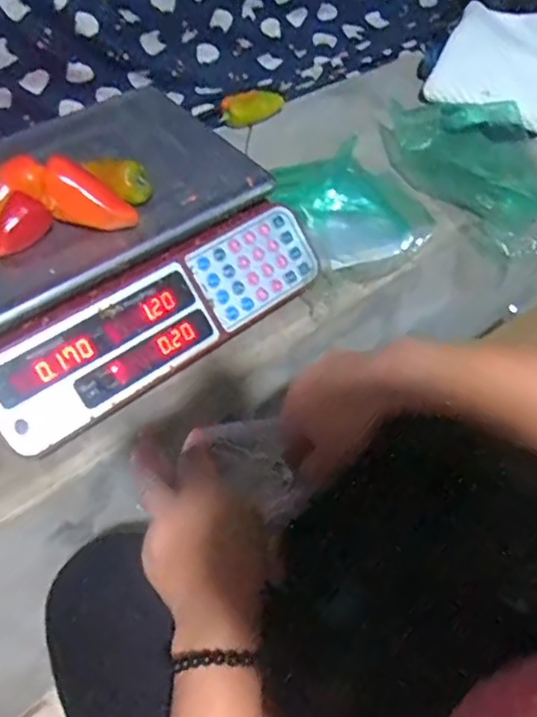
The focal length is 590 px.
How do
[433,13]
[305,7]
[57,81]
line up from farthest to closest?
[433,13] > [305,7] > [57,81]

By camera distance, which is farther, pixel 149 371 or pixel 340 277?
pixel 340 277

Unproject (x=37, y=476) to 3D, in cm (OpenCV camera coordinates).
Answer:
(-19.8, 10.1, 51.0)

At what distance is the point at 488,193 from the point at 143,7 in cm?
47.7

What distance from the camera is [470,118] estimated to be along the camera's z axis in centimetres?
82.5

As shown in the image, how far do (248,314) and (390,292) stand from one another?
8.60 inches

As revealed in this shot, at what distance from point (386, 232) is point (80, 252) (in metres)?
0.348

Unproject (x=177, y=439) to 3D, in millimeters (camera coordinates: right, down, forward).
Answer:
(-87, 77, 569)

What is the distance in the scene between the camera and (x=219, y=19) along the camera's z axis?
2.681ft

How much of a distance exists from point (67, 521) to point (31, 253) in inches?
9.78

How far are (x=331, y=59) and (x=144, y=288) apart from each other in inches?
23.86

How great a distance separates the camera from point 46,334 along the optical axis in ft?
1.633

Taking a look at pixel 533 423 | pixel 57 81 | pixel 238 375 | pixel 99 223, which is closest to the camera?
pixel 533 423

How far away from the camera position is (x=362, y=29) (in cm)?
96.2

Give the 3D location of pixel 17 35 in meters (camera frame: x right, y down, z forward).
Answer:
(-0.274, -0.352, 0.653)

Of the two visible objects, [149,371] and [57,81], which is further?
[57,81]

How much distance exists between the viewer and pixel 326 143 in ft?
2.843

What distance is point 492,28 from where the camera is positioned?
34.99 inches

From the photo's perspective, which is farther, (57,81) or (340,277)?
(57,81)

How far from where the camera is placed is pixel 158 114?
2.115ft

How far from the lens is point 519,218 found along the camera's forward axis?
710 millimetres

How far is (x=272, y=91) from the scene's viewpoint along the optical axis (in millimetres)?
873

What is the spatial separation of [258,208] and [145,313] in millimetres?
161
